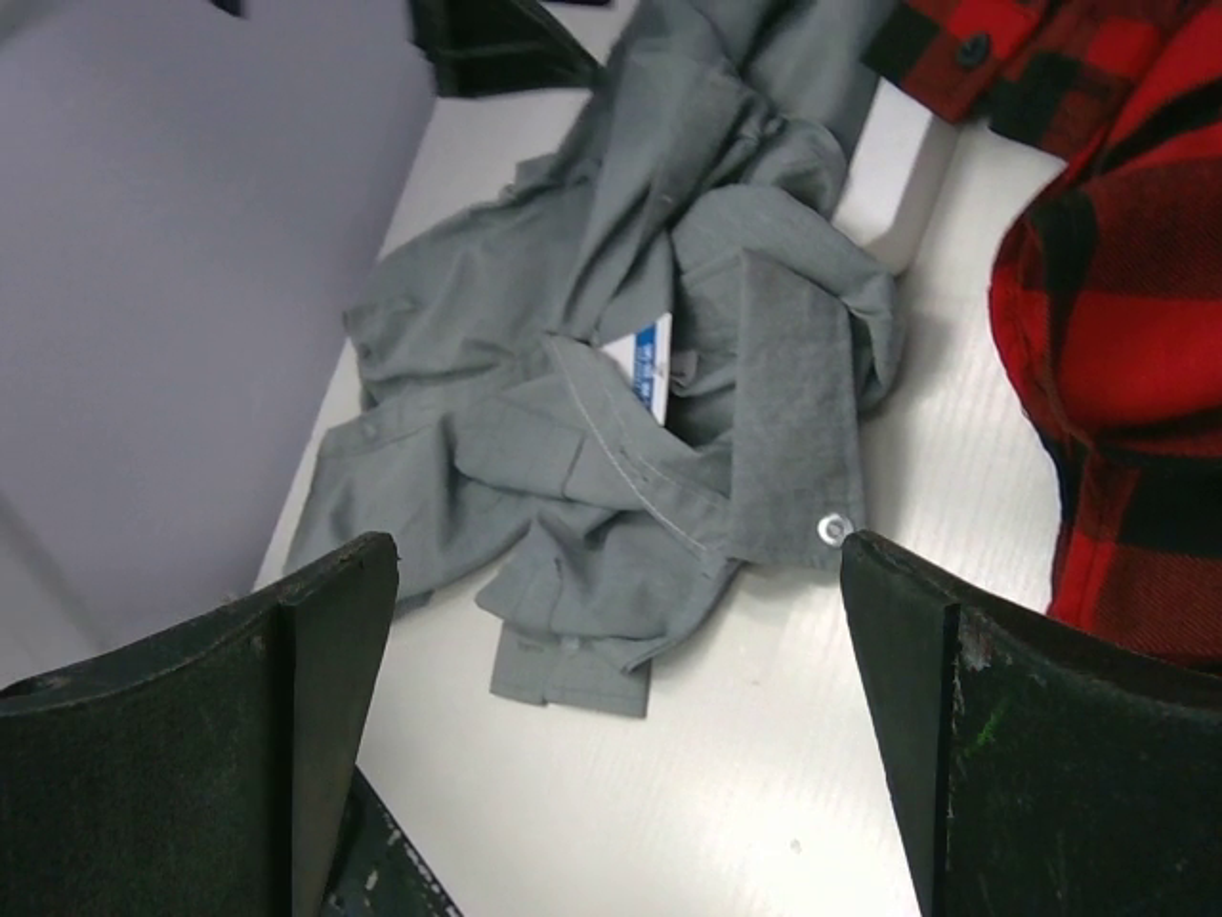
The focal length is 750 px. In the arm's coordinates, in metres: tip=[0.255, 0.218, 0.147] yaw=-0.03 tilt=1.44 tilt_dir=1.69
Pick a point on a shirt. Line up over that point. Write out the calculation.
Shirt: pixel (631, 419)
Going straight down, the gripper lands at: (944, 658)
Gap right in the image ≈ -0.094 m
Gap up in the image ≈ 0.110 m
Image right, in the arm's axes = (cos(yaw), sin(yaw)) = (cos(-0.03), sin(-0.03)) = (1.000, -0.030)
Image up, in the arm's axes = (-sin(yaw), cos(yaw)) = (0.030, 1.000)
Move = gap right × image right + gap up × image up = -0.094 × (1.000, -0.030) + 0.110 × (0.030, 1.000) = (-0.091, 0.113) m
Target = tip + move = (0.255, 0.218) + (-0.091, 0.113) = (0.164, 0.331) m
Distance to move = √((-0.091)² + 0.113²) = 0.145 m
Lined up to begin with (within 0.02 m)? 0.145 ≥ 0.02, so no
